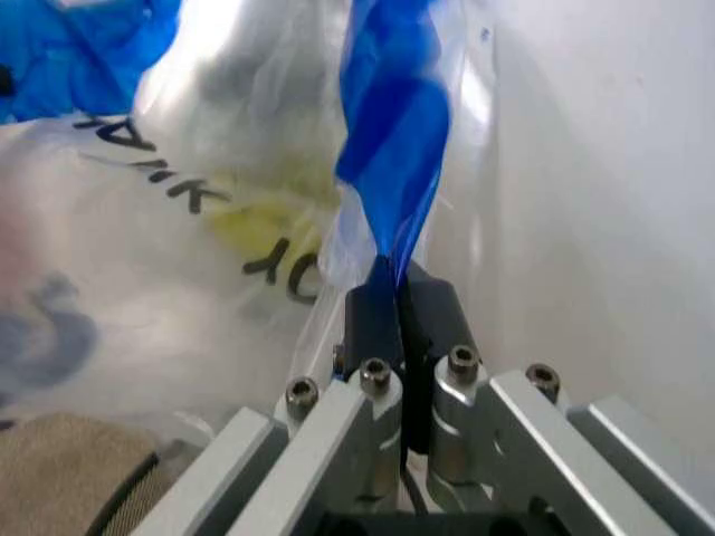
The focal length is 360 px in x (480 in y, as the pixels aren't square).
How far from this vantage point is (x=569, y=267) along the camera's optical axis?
332 mm

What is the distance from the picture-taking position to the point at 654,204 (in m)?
0.293

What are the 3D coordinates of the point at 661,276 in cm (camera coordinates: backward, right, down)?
(-30.2, 26.1, 0.3)

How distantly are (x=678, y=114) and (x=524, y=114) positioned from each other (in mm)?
107

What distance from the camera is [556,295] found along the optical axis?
343mm

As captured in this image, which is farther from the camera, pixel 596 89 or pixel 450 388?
pixel 596 89

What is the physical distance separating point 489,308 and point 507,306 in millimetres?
17

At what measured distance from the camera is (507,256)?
0.353m

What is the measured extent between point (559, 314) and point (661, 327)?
0.079m

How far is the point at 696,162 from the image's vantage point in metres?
0.275

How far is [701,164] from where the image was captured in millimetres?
274

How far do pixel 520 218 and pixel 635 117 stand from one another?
102 mm

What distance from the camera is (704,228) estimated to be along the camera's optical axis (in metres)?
0.282

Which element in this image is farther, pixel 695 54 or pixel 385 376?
pixel 695 54

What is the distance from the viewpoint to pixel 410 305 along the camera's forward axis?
4.43 inches

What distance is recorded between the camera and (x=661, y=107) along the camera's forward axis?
275 mm

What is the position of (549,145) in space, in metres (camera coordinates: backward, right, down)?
(-0.314, 0.171, -0.082)

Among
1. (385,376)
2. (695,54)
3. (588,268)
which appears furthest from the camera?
(588,268)

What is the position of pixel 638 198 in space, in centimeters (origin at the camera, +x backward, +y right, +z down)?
(-29.6, 23.6, -4.5)

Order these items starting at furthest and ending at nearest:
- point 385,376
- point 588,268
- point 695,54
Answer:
point 588,268
point 695,54
point 385,376

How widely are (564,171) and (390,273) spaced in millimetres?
264

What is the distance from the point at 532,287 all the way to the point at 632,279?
80 millimetres

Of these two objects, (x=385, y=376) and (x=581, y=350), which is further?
(x=581, y=350)
